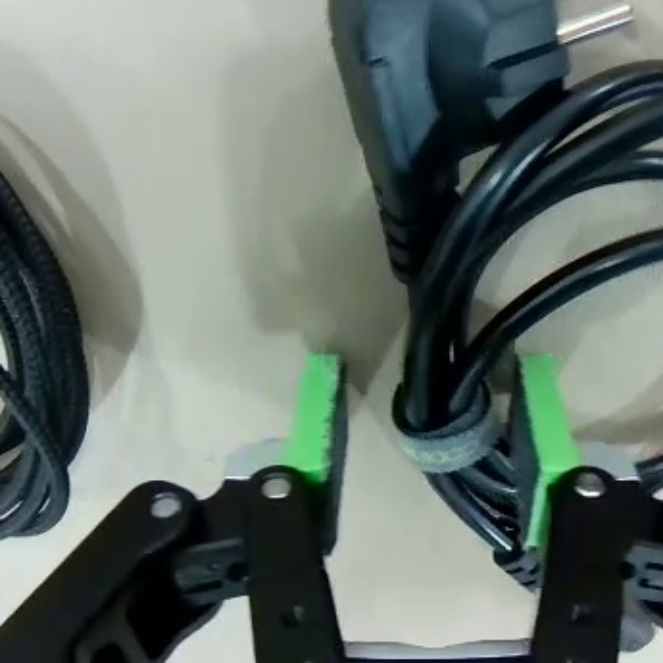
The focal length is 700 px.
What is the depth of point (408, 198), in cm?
11.4
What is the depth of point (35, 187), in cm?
13.4
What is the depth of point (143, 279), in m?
0.144
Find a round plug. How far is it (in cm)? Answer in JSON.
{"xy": [446, 43], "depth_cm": 10.2}
